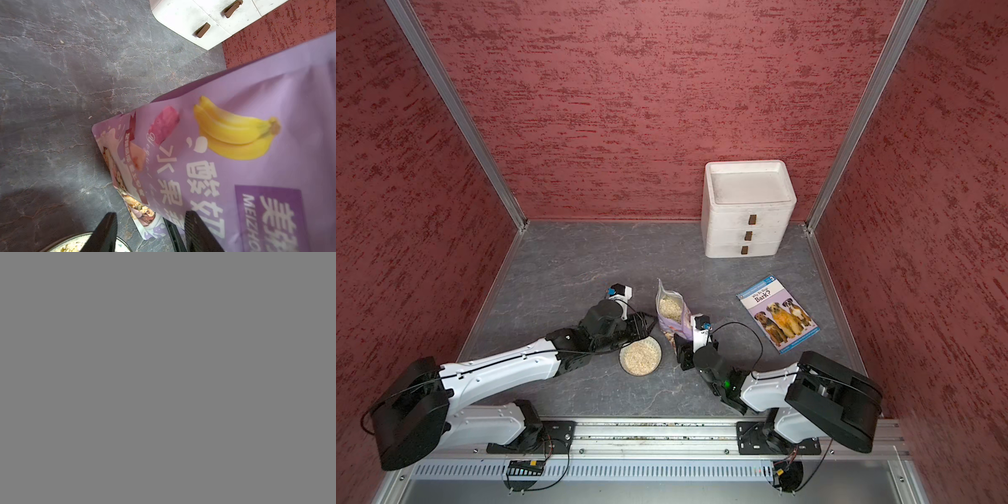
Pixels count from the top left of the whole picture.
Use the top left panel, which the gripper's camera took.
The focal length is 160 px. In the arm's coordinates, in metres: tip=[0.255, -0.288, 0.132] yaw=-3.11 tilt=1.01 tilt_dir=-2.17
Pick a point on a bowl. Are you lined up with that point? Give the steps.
Bowl: pixel (125, 251)
Going straight down, the gripper lands at: (79, 200)
Offset right in the picture ≈ 0.026 m
Offset up in the picture ≈ -0.038 m
Picture right, in the arm's axes = (cos(yaw), sin(yaw)) = (cos(-3.11), sin(-3.11)) = (-1.000, -0.032)
Picture up, in the arm's axes = (-sin(yaw), cos(yaw)) = (0.032, -1.000)
Move = offset right * picture right + offset up * picture up = 0.026 * (-1.000, -0.032) + (-0.038) * (0.032, -1.000) = (-0.027, 0.037) m
Target = tip + move = (0.255, -0.288) + (-0.027, 0.037) = (0.228, -0.251) m
Length of the move = sqrt((-0.027)^2 + 0.037^2) = 0.046 m
Lined up (within 0.02 m)? 0.046 >= 0.02, so no
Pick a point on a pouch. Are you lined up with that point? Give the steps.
Pouch: pixel (267, 161)
Going straight down, the gripper lands at: (79, 200)
Offset right in the picture ≈ 0.012 m
Offset up in the picture ≈ 0.029 m
Picture right, in the arm's axes = (cos(yaw), sin(yaw)) = (cos(-3.11), sin(-3.11)) = (-1.000, -0.032)
Picture up, in the arm's axes = (-sin(yaw), cos(yaw)) = (0.032, -1.000)
Move = offset right * picture right + offset up * picture up = 0.012 * (-1.000, -0.032) + 0.029 * (0.032, -1.000) = (-0.011, -0.029) m
Target = tip + move = (0.255, -0.288) + (-0.011, -0.029) = (0.244, -0.317) m
Length of the move = sqrt((-0.011)^2 + (-0.029)^2) = 0.031 m
Lined up (within 0.02 m)? 0.031 >= 0.02, so no
